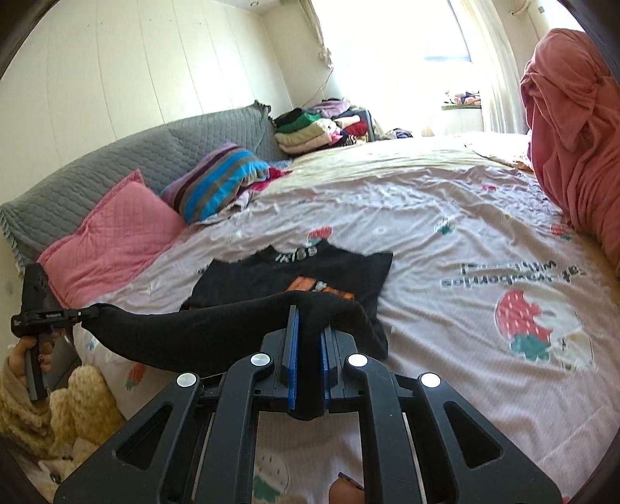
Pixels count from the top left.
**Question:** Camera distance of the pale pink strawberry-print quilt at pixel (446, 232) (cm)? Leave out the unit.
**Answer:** 40.7

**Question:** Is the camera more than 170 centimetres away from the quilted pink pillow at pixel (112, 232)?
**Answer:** No.

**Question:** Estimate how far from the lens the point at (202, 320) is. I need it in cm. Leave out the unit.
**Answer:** 16.1

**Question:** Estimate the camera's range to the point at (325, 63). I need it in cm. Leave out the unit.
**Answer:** 215.7

